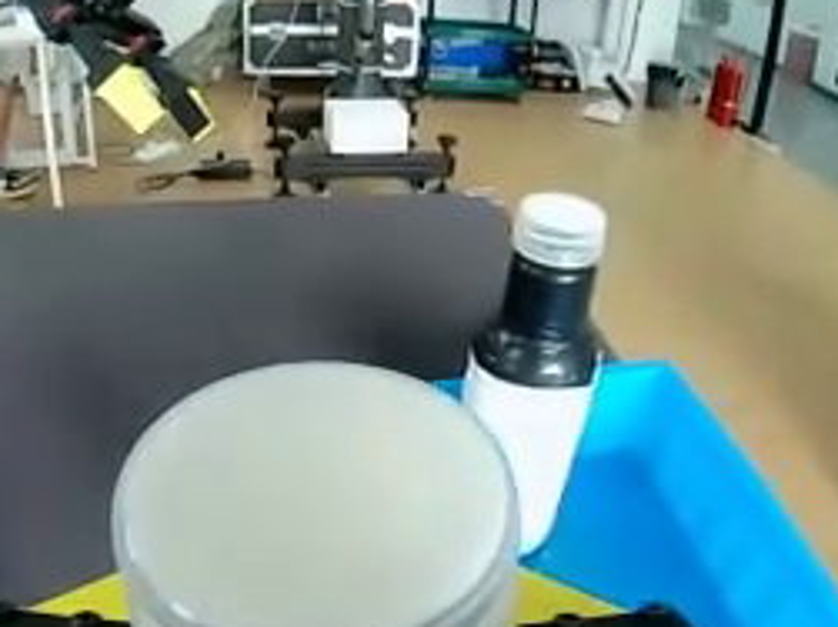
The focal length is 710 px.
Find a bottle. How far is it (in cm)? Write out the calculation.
Pixel: (535, 361)
Endpoints: (473, 355), (593, 385)
Span in pixels = √((593 − 473)² + (385 − 355)²) = 124 px
True span ≈ 5.8 cm
Distance from the camera = focal length × true span ÷ span in pixels = 710 × 5.8 ÷ 124 = 33.2 cm
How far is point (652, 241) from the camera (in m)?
2.454
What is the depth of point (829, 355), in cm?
187.5
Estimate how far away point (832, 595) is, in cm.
26.4
